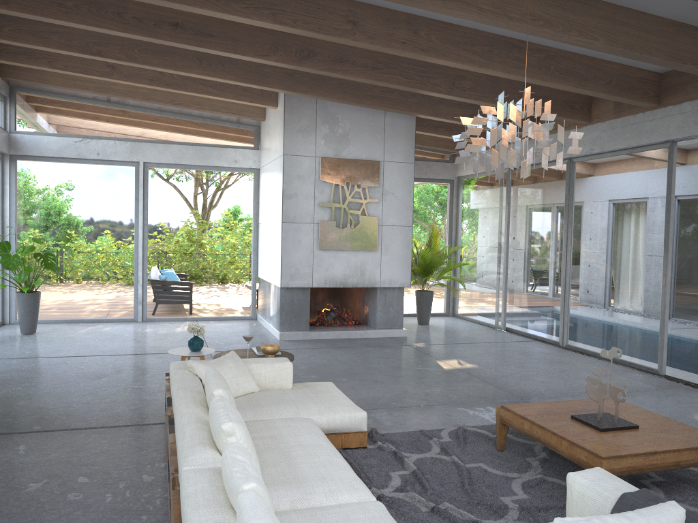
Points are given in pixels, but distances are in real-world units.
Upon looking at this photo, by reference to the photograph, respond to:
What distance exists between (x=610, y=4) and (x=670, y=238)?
3006 millimetres

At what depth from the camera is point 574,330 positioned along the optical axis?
8.59 metres

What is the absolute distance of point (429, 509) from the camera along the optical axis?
3.44 metres

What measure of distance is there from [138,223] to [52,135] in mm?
1880

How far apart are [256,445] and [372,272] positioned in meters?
5.77

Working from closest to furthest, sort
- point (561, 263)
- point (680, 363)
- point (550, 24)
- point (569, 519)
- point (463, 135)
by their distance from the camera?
point (569, 519) < point (463, 135) < point (550, 24) < point (680, 363) < point (561, 263)

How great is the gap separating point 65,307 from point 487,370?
22.5 feet

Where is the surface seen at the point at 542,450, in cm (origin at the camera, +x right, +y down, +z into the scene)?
(142, 139, 446)

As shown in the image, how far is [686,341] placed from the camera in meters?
9.98

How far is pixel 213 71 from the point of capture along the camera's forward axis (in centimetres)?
772

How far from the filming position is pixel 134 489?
11.9 ft

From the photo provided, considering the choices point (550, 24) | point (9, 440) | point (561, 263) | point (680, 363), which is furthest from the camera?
point (561, 263)

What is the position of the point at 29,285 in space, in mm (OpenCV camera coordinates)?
(-4559, 345, 8630)

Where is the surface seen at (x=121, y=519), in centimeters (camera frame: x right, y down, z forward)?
(-122, 139, 325)

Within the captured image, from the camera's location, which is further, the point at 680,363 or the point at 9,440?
the point at 680,363

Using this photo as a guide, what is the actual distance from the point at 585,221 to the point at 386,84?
11.3 feet

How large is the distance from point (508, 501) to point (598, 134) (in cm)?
587

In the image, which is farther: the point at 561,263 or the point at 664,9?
the point at 561,263

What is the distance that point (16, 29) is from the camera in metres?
7.03

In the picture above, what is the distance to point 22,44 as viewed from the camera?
710 cm

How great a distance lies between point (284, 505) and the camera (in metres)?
2.85

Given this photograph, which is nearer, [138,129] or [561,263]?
[561,263]

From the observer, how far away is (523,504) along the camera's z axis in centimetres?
349
